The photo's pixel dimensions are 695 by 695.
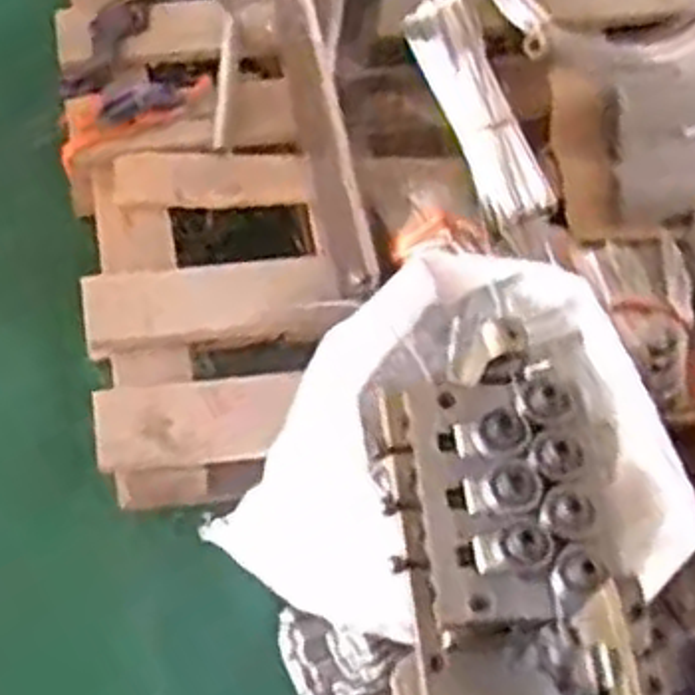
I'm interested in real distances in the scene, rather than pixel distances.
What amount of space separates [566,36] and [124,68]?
0.581 meters

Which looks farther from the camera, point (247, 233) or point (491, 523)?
point (247, 233)

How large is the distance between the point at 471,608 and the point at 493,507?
65mm

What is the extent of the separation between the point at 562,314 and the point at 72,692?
30.53 inches

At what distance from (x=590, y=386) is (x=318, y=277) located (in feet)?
1.325

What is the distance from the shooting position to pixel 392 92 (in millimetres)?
1490

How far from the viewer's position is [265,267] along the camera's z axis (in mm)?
1396

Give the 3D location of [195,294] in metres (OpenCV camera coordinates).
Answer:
(-0.183, -0.063, 1.373)

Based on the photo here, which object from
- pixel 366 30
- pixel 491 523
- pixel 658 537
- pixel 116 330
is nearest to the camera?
pixel 491 523

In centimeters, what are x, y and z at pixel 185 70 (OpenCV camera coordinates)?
(-21.4, -36.6, 151.1)

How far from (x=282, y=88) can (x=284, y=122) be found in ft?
0.152

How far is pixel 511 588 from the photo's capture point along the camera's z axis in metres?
0.691

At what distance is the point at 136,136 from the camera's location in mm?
1450

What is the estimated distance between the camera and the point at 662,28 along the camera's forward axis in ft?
5.213

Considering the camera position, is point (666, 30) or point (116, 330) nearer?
point (116, 330)

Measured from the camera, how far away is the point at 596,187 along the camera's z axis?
57.39 inches

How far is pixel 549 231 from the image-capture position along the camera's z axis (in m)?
1.423

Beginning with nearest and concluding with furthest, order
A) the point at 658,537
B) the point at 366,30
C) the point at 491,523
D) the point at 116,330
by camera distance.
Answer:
the point at 491,523 → the point at 658,537 → the point at 116,330 → the point at 366,30

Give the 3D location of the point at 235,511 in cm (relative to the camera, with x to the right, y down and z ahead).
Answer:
(-13.1, 19.1, 133.3)

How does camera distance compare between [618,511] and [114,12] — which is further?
[114,12]

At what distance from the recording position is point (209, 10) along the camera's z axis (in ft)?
4.954

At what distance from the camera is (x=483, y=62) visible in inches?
58.80

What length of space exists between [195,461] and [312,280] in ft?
0.872
